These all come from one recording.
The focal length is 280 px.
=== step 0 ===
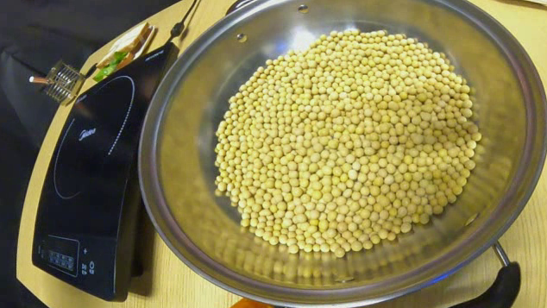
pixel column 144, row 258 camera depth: 224 mm
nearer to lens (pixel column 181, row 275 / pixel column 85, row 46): pixel column 181, row 275
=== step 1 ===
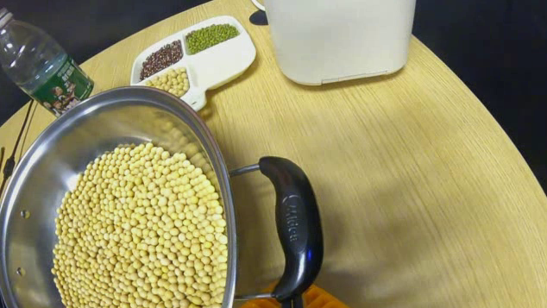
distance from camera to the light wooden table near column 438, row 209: 151 mm
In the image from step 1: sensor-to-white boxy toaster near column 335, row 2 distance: 148 mm
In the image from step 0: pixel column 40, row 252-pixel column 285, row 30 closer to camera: pixel column 285, row 30
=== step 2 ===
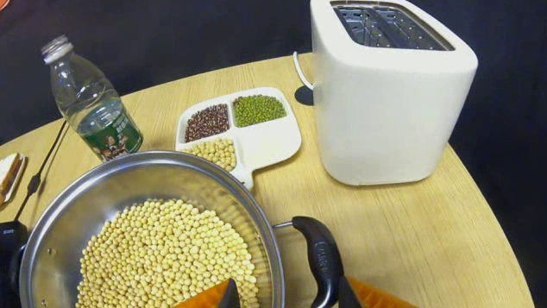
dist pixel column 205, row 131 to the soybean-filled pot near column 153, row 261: 178 mm
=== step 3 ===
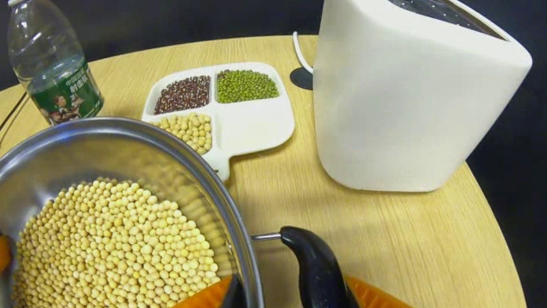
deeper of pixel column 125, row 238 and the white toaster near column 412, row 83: pixel column 125, row 238
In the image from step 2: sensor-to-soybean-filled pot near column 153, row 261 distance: 218 mm
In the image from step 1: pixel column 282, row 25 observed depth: 172 mm
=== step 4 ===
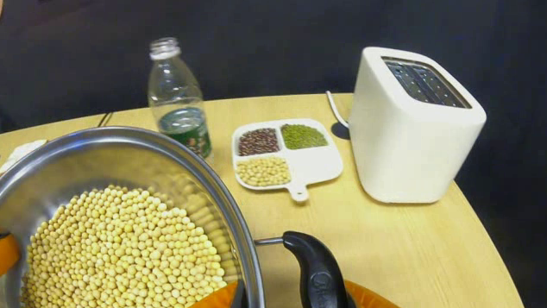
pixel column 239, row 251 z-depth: 126 mm
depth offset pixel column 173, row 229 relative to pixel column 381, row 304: 87 mm
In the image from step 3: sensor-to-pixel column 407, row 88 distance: 124 mm
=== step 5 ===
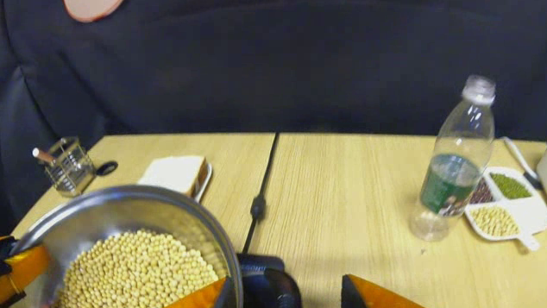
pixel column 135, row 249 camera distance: 225 mm
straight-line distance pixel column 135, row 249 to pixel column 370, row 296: 210 mm
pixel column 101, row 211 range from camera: 230 mm
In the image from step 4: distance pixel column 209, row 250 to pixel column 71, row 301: 117 mm
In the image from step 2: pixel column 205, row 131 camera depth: 331 mm
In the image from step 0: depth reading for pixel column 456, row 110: 153 mm
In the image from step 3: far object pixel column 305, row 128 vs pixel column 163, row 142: pixel column 305, row 128
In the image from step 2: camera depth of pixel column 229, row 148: 290 mm
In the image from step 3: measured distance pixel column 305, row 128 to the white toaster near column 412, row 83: 131 mm
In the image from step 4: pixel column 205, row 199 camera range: 175 mm
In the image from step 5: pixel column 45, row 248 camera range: 198 mm
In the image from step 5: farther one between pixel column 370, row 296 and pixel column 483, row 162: pixel column 483, row 162
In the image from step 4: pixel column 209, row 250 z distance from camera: 174 mm
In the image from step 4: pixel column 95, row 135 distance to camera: 182 mm
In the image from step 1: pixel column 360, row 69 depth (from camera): 200 mm
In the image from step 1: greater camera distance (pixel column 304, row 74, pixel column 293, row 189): pixel column 304, row 74
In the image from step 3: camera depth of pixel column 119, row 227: 177 mm
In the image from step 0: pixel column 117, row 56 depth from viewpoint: 454 mm
